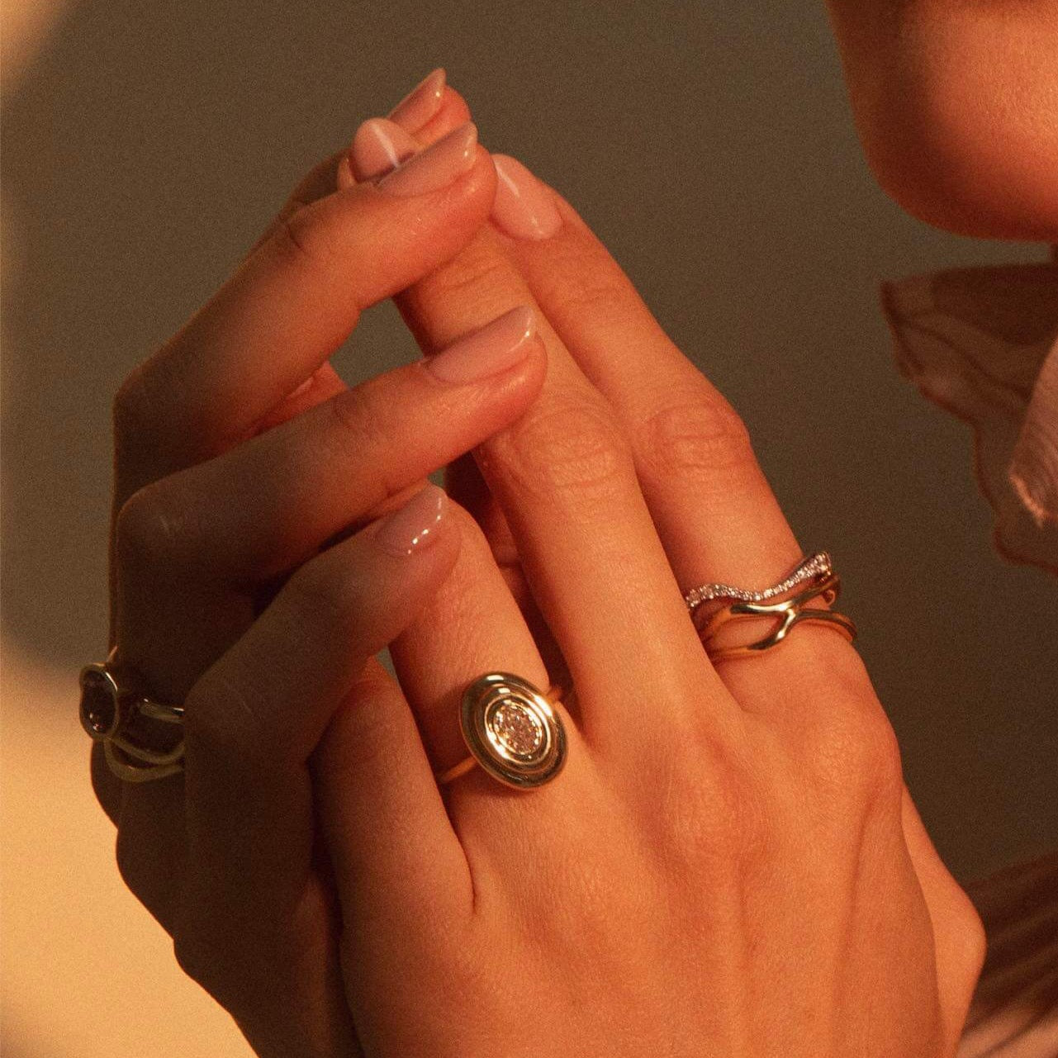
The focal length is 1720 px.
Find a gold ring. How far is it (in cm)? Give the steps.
Location: (781, 616)
Opposite edges: (700, 637), (840, 590)
Size in pixels = √((840 − 700)² + (637 − 590)²) = 148 px
Physical size ≈ 1.9 cm
Distance = focal length × physical size / size in pixels = 1720 × 1.9 / 148 = 22.1 cm
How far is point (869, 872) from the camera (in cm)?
22.6
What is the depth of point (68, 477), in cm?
27.5
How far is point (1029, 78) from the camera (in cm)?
23.6
